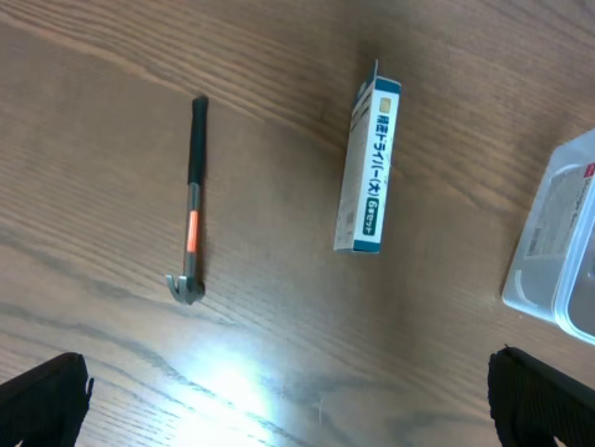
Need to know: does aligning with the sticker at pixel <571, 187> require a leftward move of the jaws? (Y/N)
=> N
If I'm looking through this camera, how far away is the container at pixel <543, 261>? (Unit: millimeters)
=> 328 mm
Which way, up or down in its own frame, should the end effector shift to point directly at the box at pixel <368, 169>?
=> down
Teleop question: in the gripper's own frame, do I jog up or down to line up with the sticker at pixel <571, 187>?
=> down
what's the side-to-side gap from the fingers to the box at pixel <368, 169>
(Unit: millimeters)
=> right 59 mm
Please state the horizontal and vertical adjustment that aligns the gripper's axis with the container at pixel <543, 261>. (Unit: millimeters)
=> right 207 mm and down 99 mm
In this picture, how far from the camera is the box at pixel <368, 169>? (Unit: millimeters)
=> 303 mm
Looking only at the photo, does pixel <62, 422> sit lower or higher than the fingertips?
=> lower
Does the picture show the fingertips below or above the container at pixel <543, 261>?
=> below
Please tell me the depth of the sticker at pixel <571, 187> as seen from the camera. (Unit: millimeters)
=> 332 mm
